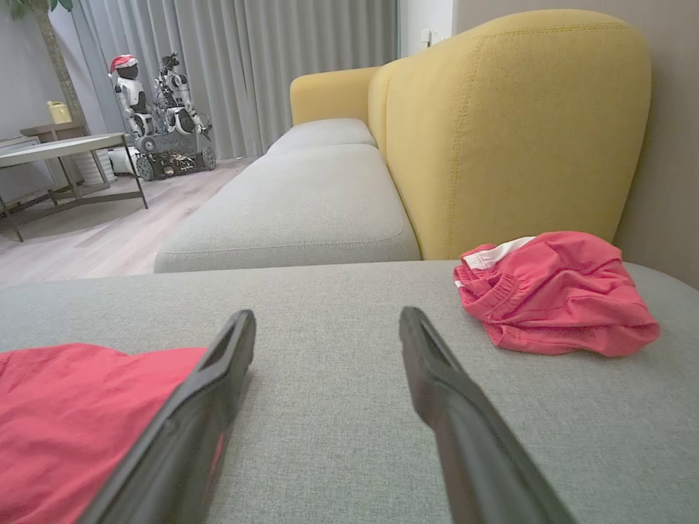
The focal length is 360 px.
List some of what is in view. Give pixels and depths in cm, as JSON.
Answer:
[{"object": "seat", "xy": [341, 388], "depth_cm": 28.9}]

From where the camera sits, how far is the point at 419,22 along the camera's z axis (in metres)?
2.400

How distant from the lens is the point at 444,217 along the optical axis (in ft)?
2.134

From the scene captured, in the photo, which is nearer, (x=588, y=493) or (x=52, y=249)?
(x=588, y=493)

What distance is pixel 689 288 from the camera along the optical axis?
0.455m

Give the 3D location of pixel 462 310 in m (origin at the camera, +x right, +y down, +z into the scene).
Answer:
(0.119, 0.052, 0.386)

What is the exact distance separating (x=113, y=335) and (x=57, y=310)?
0.478 ft

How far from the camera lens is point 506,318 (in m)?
0.333

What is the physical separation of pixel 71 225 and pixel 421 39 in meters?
2.450

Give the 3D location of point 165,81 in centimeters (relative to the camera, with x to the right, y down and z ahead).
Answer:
(-162.9, -160.5, 315.9)

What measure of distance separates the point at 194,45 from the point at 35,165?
1850 millimetres

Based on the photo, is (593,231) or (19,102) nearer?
(593,231)

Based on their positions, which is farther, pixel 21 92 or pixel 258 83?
pixel 258 83

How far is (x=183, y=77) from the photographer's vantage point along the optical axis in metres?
3.183

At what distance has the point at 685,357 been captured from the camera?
317 millimetres

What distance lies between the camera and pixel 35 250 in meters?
1.724

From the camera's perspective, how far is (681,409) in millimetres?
266

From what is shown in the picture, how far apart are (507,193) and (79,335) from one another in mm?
632
